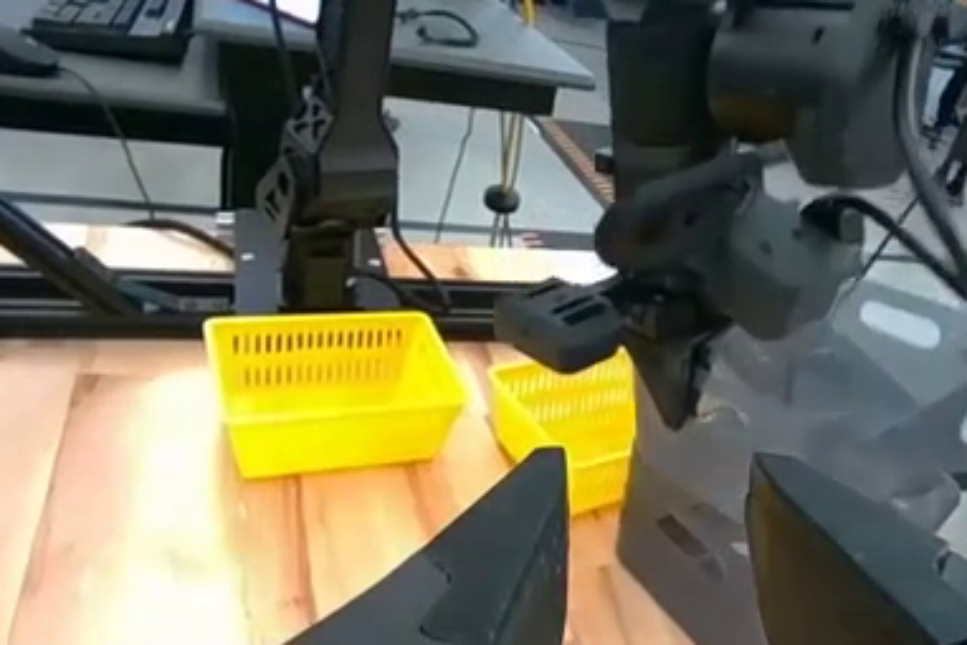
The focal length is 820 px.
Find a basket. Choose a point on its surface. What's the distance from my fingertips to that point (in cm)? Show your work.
Where the fingertips would meet: at (670, 476), depth ≈ 10.9 cm
Basket: at (337, 383), depth ≈ 59.4 cm
Forward = object depth − fingertip depth = 59.4 − 10.9 = 48.5 cm
Right of the fingertips ≈ -19.4 cm
Down from the fingertips ≈ 1.5 cm
Total distance = √(forward² + right² + down²) = √(48.5² + (-19.4)² + 1.5²) = 52.3 cm
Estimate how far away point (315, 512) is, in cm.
49.6
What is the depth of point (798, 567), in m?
0.086
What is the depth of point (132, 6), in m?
1.005
